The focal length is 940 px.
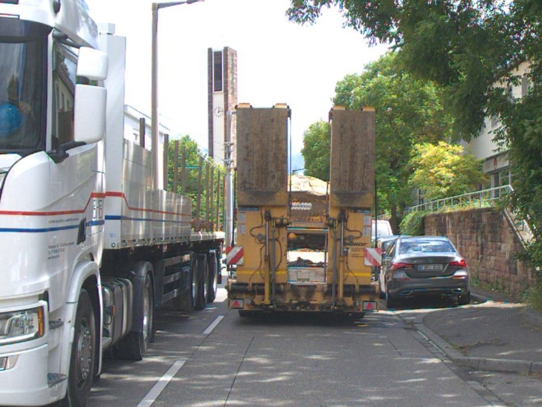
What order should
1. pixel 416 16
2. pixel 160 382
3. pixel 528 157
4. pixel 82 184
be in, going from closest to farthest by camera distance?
pixel 82 184 < pixel 160 382 < pixel 528 157 < pixel 416 16

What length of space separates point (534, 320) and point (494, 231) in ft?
27.7

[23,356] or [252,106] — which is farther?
[252,106]

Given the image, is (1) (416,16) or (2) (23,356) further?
(1) (416,16)

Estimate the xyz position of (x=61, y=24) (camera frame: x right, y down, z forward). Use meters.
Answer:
(-1.58, -1.29, 7.26)

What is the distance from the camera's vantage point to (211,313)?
18.1 m

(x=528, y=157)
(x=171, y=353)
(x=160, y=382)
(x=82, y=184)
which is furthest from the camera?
(x=528, y=157)

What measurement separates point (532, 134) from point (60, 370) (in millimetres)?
7814

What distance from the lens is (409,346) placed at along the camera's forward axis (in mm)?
12969

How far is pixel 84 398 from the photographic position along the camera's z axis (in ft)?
25.9

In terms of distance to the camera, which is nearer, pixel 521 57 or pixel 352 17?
pixel 521 57

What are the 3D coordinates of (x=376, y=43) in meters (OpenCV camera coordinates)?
(1.78, -2.54, 15.70)

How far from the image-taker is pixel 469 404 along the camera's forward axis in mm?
8506

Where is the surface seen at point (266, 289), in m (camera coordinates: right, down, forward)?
(-0.07, 1.32, 15.06)

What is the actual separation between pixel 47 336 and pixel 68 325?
14.8 inches

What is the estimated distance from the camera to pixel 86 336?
7805mm

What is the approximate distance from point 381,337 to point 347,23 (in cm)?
490

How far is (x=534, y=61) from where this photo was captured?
14.0 m

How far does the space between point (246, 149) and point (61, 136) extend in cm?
785

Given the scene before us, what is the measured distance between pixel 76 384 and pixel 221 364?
3666mm

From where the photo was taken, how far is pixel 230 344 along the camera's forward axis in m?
13.2

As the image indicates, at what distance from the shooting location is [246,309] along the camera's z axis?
50.3ft

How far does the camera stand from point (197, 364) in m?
11.1
